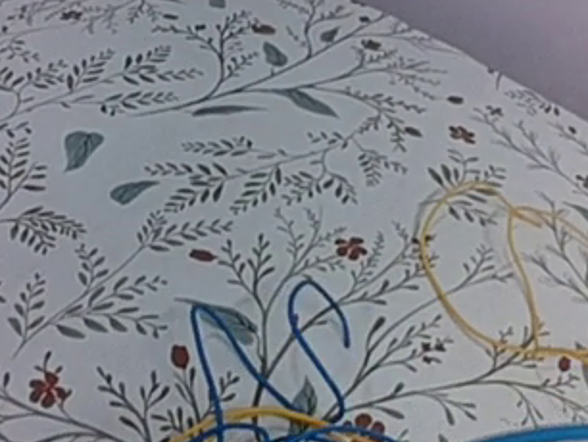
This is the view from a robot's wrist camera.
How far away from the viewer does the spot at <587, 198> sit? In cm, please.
34.1 centimetres
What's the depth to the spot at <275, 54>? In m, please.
0.395 metres
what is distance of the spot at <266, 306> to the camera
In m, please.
0.247 metres
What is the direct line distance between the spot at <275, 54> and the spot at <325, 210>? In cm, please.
14.2 centimetres
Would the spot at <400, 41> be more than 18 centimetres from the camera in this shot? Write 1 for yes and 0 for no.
1
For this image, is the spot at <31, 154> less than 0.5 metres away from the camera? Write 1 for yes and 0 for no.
1
